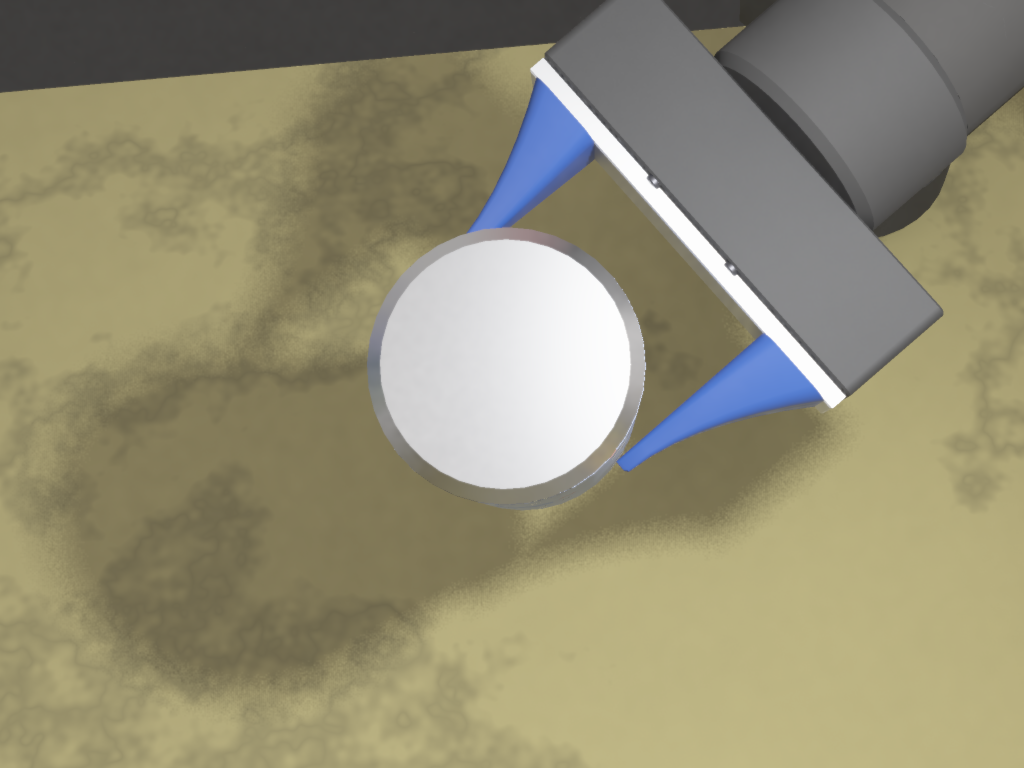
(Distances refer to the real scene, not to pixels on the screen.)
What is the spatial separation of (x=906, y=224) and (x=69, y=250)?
0.400 metres

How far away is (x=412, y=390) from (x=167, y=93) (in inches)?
18.10

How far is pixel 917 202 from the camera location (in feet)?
2.565

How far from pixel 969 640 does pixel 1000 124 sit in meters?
0.282

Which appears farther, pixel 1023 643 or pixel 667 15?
pixel 1023 643

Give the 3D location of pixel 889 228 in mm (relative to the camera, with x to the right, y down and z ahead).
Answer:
(179, -74, 788)

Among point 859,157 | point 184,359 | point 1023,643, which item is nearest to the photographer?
point 859,157

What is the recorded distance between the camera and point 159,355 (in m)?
0.765

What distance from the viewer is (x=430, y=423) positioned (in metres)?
0.438

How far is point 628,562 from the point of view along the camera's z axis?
70.8 centimetres

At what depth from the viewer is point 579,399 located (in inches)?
17.17

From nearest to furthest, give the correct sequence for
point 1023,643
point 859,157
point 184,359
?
1. point 859,157
2. point 1023,643
3. point 184,359

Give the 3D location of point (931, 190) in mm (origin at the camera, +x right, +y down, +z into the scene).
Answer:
(197, -91, 784)

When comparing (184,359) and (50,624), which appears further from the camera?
(184,359)

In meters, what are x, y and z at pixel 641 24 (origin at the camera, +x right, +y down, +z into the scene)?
(0.038, -0.105, 0.486)

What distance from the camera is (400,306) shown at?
44.1cm

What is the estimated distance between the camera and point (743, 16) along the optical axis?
0.722m

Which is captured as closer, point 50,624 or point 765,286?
point 765,286

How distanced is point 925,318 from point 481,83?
0.420 meters

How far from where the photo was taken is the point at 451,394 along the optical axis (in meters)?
0.438

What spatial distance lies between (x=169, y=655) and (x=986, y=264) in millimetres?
415

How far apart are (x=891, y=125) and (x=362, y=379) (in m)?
0.349

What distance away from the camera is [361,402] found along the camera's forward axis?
75.1 centimetres
